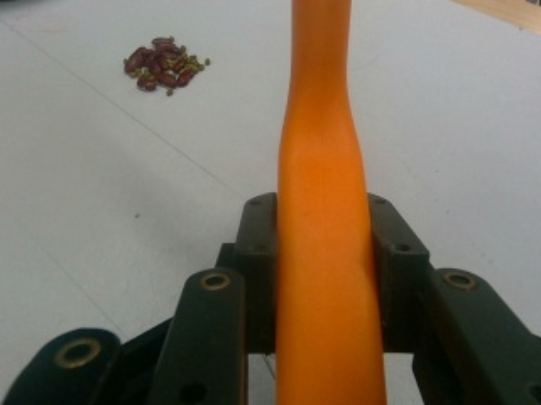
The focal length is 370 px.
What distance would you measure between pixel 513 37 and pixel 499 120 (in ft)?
0.368

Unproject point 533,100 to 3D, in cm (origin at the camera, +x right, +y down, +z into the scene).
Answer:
(19.5, -7.6, 26.5)

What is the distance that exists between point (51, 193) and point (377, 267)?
20.1cm

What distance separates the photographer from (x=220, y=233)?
20.1 cm

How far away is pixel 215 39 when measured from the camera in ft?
0.981

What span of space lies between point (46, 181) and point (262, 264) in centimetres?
19.2

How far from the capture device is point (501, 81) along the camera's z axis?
27.6 cm

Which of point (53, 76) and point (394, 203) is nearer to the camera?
point (394, 203)

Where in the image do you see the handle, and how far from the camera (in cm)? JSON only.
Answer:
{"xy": [322, 210], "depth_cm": 9.1}

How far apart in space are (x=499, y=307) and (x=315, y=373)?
3.6 cm

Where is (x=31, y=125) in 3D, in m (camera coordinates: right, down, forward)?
(-0.156, -0.050, 0.243)

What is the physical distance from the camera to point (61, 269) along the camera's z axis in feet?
0.617

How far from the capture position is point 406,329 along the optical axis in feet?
0.256

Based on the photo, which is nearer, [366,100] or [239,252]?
[239,252]

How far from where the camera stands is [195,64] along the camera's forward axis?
278 mm

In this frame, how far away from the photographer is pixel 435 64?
0.287 metres

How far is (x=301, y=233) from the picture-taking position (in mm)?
88

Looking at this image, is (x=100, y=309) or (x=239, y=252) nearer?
(x=239, y=252)

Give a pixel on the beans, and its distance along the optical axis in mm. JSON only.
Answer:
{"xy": [163, 64], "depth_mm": 275}
